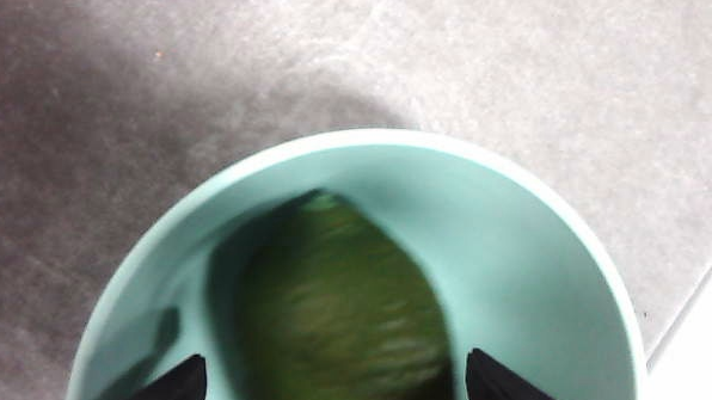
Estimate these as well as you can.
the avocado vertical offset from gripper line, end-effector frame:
up 9 millimeters
